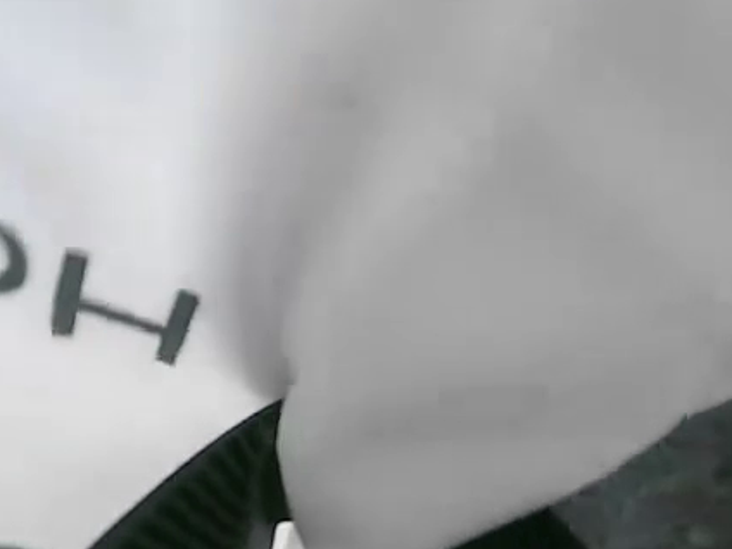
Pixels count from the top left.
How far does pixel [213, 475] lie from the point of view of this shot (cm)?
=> 13.3cm or so.
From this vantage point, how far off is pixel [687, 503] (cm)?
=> About 14.8cm from the camera.
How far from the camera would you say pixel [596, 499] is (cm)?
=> Roughly 14.9cm.
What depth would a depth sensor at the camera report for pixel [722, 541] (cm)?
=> Looks like 15.4cm.
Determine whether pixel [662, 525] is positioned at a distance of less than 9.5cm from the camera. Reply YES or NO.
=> NO
